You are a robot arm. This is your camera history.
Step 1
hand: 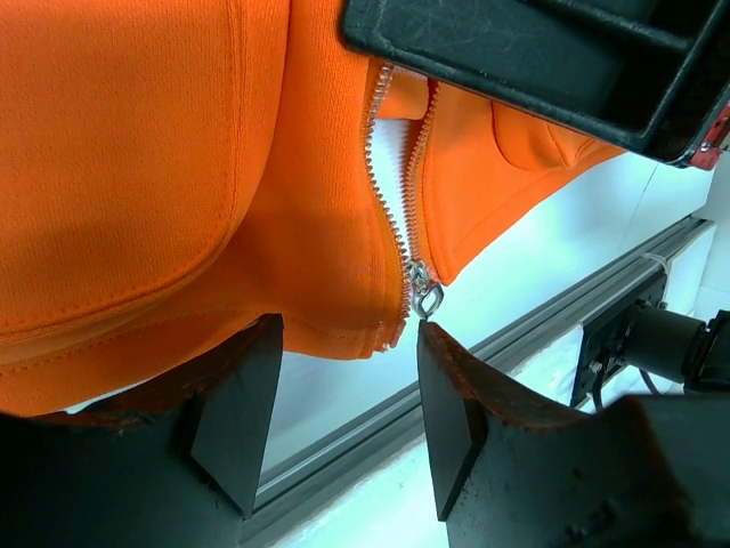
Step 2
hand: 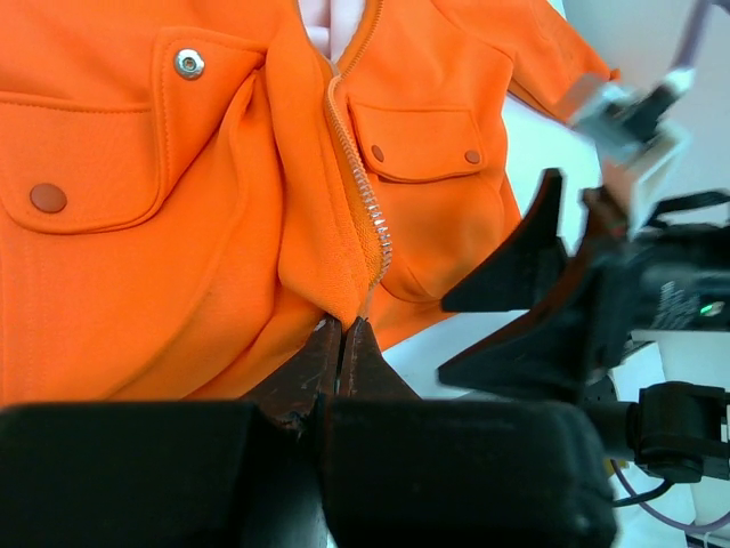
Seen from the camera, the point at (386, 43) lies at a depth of 15.1 inches.
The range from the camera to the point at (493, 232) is 16.7 inches.
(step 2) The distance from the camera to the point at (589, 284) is 7.9 inches.
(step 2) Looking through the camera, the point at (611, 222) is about 8.2 inches away.
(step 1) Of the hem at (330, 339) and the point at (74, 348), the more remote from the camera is the hem at (330, 339).
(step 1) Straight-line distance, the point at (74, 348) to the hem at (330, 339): 2.9 inches.
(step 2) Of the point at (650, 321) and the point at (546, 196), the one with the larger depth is the point at (546, 196).
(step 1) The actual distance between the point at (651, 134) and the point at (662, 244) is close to 17.9 inches.
